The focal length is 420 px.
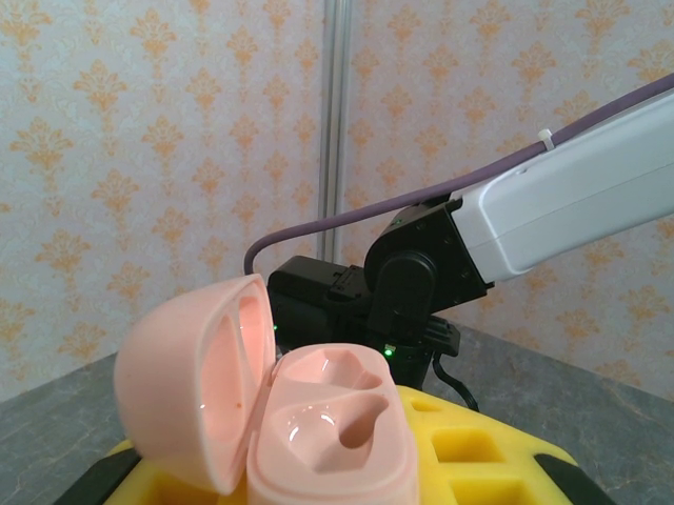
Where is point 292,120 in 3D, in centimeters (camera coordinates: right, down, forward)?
(-7.0, -23.6, 73.3)

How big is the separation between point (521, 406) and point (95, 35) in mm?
663

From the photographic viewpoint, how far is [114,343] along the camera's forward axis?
56.6cm

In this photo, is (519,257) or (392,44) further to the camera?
(392,44)

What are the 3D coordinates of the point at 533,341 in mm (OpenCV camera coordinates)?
(335, 146, 684)

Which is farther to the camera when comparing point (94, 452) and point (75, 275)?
point (75, 275)

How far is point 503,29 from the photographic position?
59.4 cm

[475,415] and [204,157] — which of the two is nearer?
[475,415]

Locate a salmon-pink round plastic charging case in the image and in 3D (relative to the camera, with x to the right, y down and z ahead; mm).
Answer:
[326,431], at (-1, 27, 63)

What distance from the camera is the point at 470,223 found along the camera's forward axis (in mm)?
224

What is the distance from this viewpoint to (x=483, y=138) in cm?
65.0

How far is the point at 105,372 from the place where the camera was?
532mm

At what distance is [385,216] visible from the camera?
0.80m

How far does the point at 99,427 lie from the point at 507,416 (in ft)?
1.53

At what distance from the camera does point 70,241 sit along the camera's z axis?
0.49m

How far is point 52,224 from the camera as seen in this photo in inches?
18.59

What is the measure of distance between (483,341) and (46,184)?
2.044ft

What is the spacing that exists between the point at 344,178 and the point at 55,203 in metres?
0.51
